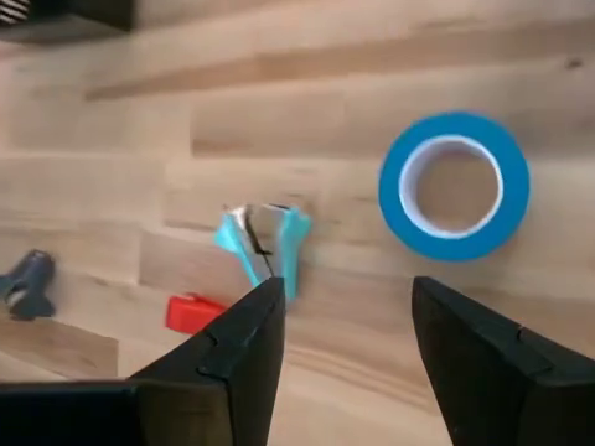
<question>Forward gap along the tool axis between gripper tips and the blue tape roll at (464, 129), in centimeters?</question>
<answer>7.0cm from the fingertips.</answer>
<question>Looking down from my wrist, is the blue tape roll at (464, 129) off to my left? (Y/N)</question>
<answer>N</answer>
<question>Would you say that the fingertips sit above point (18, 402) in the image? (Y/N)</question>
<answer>Y.</answer>
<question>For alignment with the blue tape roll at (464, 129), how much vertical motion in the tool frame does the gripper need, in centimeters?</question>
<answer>A correction of 3.4cm up.</answer>
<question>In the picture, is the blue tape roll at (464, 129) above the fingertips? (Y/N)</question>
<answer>Y.</answer>
